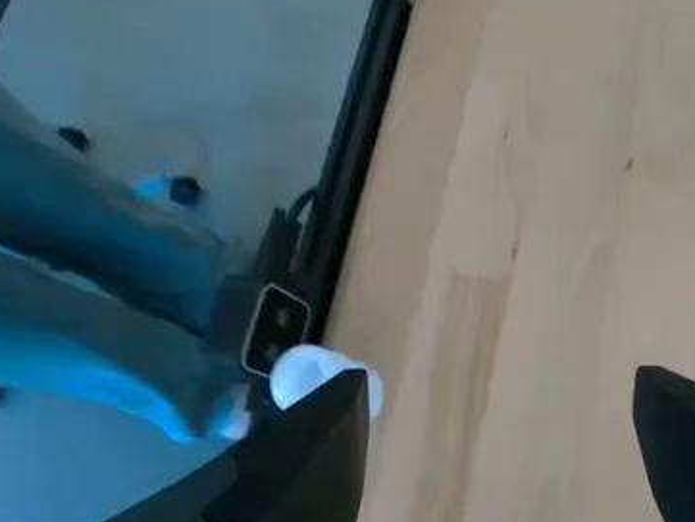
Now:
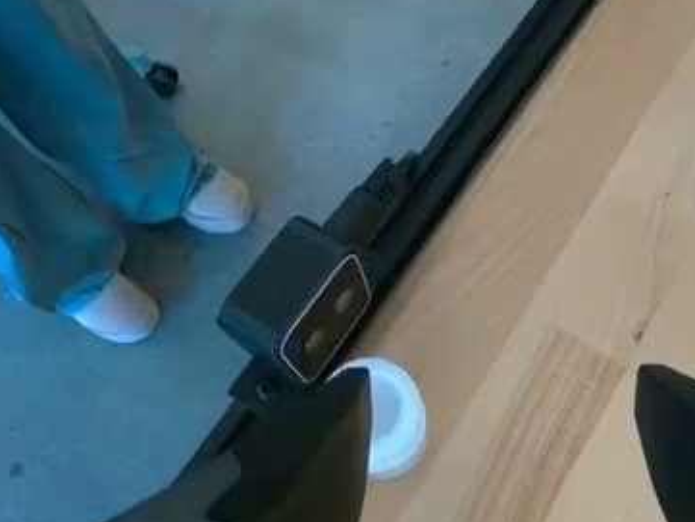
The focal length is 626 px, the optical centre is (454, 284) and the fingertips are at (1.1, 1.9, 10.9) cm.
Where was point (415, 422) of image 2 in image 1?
[378, 392]
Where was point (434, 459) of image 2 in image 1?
[393, 407]
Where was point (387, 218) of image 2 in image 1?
[308, 246]
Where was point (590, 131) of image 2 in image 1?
[436, 111]
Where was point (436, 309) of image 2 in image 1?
[362, 299]
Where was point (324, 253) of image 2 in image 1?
[251, 292]
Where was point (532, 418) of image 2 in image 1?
[454, 351]
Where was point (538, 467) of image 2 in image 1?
[467, 383]
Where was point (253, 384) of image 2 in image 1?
[258, 396]
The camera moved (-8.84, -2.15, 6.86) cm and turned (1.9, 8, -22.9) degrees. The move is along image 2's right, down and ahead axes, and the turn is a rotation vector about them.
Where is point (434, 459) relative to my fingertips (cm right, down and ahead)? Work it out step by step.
In image 1: (393, 407)
Lens distortion: small
With the camera's turn undone = (393, 407) rotated by (-1.9, -8, 22.9) degrees = (255, 380)
Shift in x = 255 - 434 = -179 px
Pixels from centre = 255 - 454 = -199 px
Depth = (focal length · move right - pixels from centre · move ahead) / shift = (626 · (-8.84) - (-199) · 6.86) / (-179) = (-5533.84 - (-1365.14)) / (-179) = -4168.7 / (-179) = 23.3 cm
Right of the camera = (x - centre x) · depth / focal length = (434 - 454) · 23.3 / 626 = -0.7 cm
Down from the camera = (y - centre y) · depth / focal length = (459 - 284) · 23.3 / 626 = 6.5 cm
From the fingertips = (right, down, depth) - fingertips = (-0.7, 6.5, 23.3) - (1.1, 1.9, 10.9) = (-1.8, 4.6, 12.4) cm
Between the fingers? no
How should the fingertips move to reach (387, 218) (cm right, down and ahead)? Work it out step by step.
In image 1: (308, 246)
Lens distortion: small
With the camera's turn undone = (308, 246) rotated by (-1.9, -8, 22.9) degrees = (239, 192)
Shift in x = 239 - 387 = -148 px
Pixels from centre = 239 - 454 = -215 px
Depth = (focal length · move right - pixels from centre · move ahead) / shift = (626 · (-8.84) - (-215) · 6.86) / (-148) = (-5533.84 - (-1474.9)) / (-148) = -4058.94 / (-148) = 27.4 cm
Right of the camera = (x - centre x) · depth / focal length = (387 - 454) · 27.4 / 626 = -2.9 cm
Down from the camera = (y - centre y) · depth / focal length = (218 - 284) · 27.4 / 626 = -2.9 cm
From the fingertips = (right, down, depth) - fingertips = (-2.9, -2.9, 27.4) - (1.1, 1.9, 10.9) = (-4.0, -4.8, 16.5) cm
Between the fingers? no
